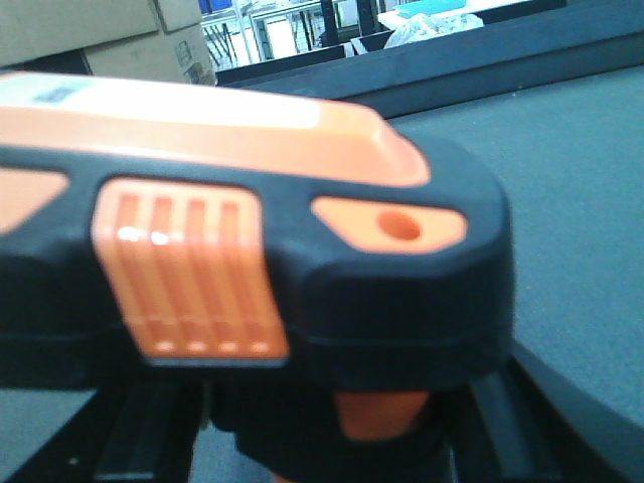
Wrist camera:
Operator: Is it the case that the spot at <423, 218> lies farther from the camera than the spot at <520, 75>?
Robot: No.
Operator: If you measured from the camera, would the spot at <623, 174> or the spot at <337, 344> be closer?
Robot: spot at <337, 344>
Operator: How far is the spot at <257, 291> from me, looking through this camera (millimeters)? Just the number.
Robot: 64
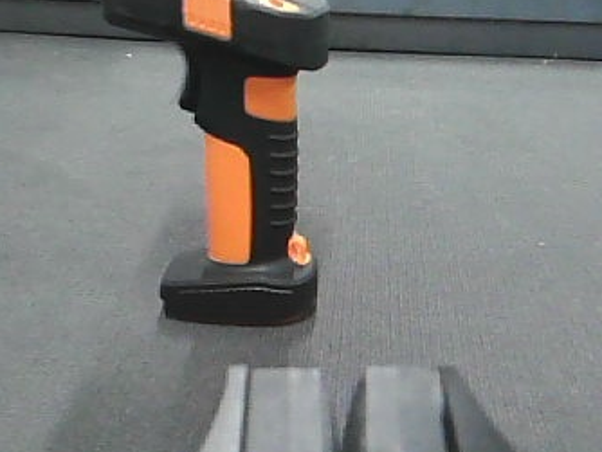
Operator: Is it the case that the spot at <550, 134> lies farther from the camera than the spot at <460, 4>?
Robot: No.
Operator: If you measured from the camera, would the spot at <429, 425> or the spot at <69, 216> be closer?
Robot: spot at <429, 425>
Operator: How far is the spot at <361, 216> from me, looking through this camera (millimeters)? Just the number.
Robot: 549
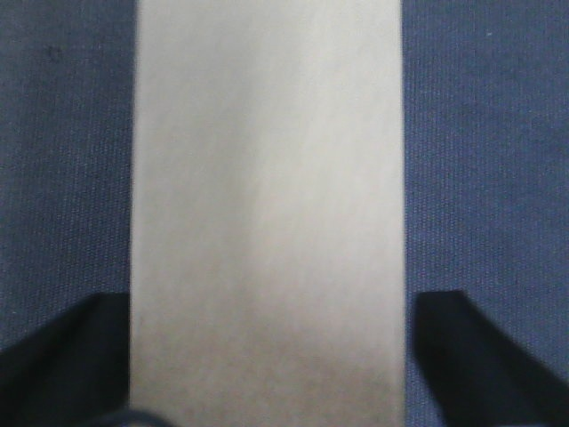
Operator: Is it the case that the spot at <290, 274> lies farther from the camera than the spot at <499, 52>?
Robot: No.
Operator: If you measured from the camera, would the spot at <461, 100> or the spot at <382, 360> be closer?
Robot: spot at <382, 360>
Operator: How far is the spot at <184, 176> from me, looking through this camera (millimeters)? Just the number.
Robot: 90
